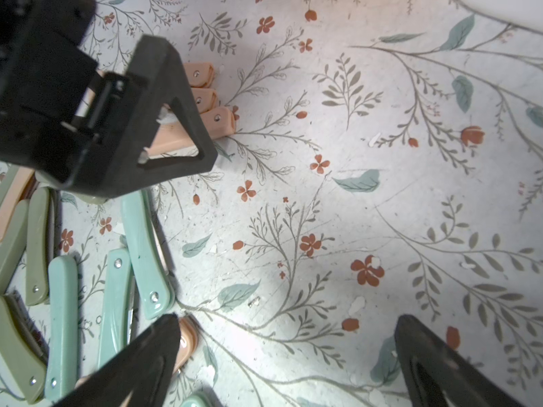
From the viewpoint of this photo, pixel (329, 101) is 6.3 in away.
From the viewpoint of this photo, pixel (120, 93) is 3.7 in away.
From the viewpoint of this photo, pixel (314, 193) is 5.9 in away.
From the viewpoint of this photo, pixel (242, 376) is 5.6 in away.
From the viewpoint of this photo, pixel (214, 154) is 6.3 in away.
